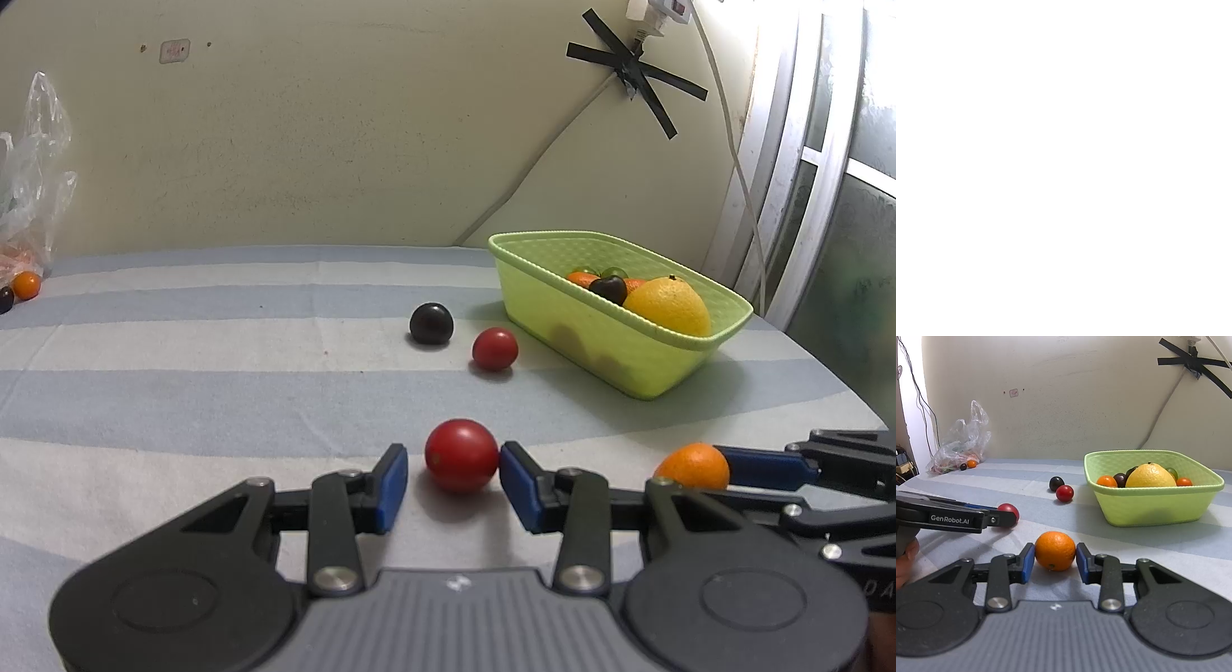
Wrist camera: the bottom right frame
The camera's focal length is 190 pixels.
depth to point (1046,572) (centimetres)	16.8
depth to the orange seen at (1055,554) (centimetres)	13.7
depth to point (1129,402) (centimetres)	40.2
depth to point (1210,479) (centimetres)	19.8
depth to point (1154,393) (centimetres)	36.2
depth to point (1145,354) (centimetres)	32.0
